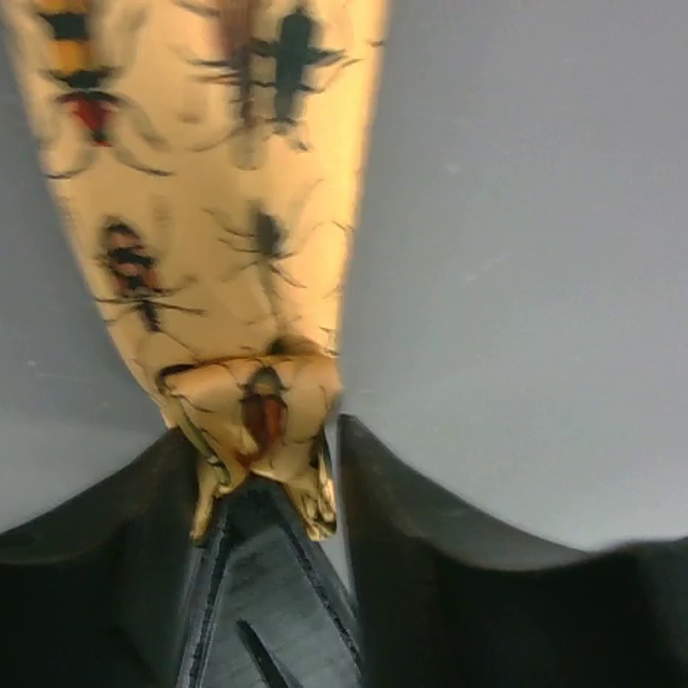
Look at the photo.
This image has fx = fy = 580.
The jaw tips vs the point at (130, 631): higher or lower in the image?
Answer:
higher
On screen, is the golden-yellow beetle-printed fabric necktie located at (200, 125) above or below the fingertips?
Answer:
above
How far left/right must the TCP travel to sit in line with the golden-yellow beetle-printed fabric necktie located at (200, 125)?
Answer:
1.0 cm to the left
